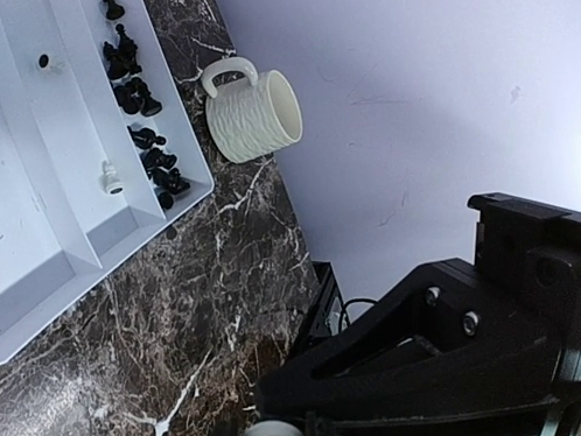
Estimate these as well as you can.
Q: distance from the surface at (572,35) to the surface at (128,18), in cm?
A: Around 61.7 cm.
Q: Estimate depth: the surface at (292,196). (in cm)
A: Around 71.9 cm.
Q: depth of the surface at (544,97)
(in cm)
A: Around 52.8 cm.
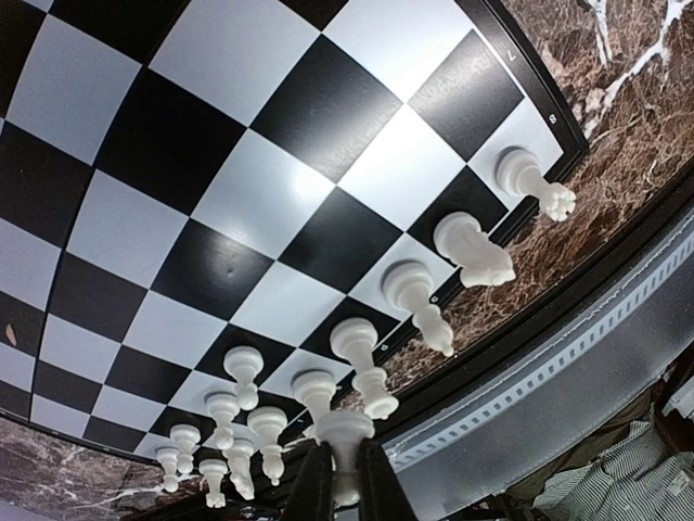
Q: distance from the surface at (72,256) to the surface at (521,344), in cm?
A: Around 25.3 cm.
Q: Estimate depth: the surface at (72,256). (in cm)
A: Around 9.8 cm.
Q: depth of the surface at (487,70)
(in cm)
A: Around 9.7 cm.
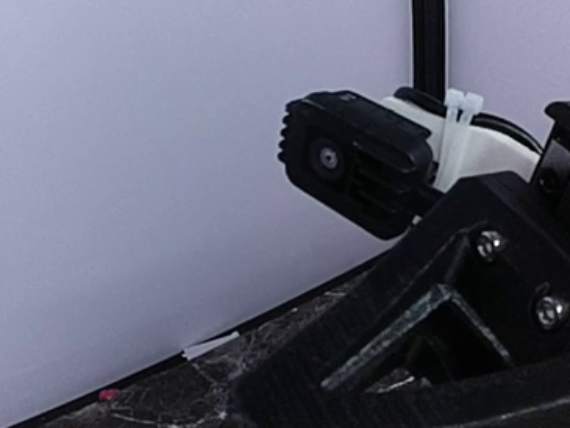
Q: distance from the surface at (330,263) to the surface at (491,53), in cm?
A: Around 31.7 cm.
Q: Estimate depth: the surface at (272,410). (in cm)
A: Around 8.7 cm.
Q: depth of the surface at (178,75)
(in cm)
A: Around 45.6 cm.
